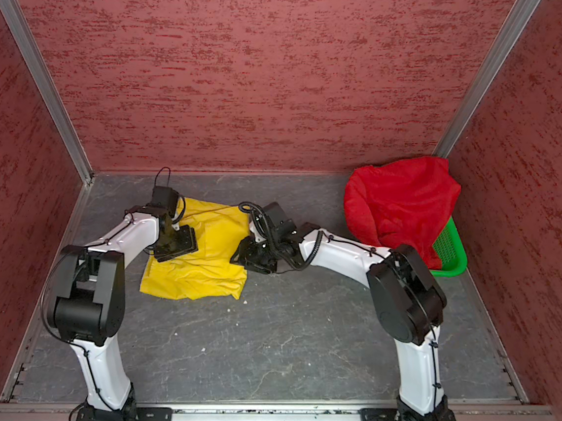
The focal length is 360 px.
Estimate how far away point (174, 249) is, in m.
0.87
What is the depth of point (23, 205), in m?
0.92
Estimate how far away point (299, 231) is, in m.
0.73
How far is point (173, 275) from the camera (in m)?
0.95
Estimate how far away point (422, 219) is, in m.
1.02
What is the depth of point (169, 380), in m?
0.82
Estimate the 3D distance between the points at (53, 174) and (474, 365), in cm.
123.1
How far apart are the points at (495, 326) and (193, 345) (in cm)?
80.0
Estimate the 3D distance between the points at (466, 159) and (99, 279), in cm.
108.4
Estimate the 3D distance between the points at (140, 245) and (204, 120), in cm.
56.8
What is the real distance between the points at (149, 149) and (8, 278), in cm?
55.6
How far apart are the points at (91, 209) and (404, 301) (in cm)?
96.7
